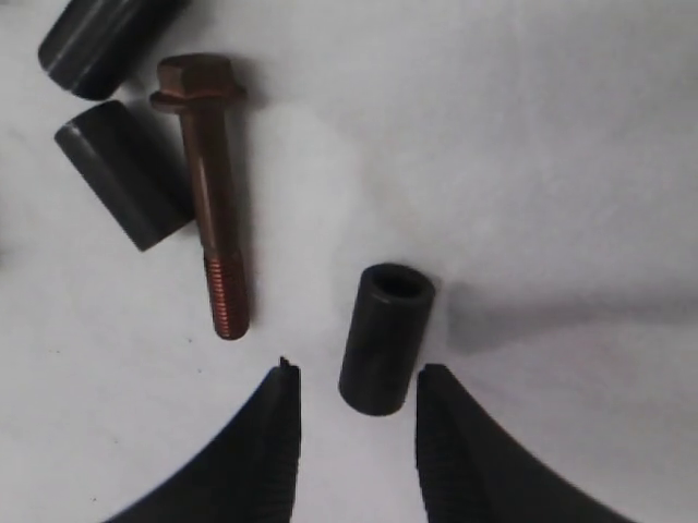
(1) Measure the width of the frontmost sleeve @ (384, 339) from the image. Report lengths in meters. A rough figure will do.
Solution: 0.02 m
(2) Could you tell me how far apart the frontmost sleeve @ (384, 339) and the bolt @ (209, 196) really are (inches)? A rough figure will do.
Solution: 2 in
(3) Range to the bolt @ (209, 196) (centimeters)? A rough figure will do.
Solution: 13 cm
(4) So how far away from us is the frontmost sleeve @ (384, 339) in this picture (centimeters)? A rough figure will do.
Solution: 13 cm
